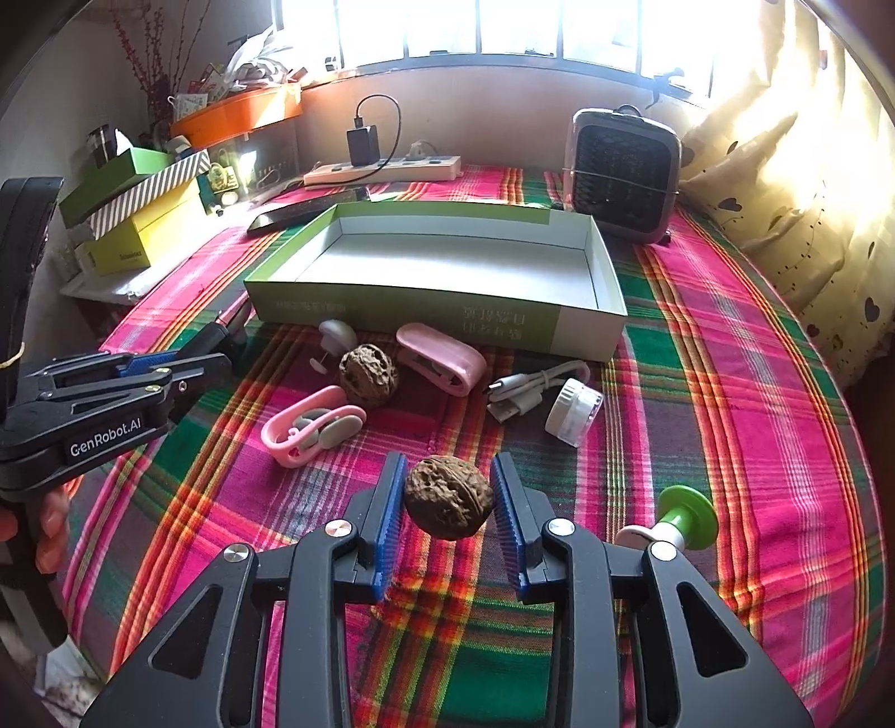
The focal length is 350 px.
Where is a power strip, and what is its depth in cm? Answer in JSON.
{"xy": [430, 168], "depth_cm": 43.6}
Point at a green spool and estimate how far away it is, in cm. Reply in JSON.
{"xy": [682, 507], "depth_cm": 10.3}
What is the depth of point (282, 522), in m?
0.131
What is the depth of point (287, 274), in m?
0.248
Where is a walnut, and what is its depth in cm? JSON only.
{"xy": [448, 499], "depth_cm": 10.0}
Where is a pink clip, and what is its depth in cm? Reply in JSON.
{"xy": [448, 362], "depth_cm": 16.4}
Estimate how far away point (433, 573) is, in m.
0.117
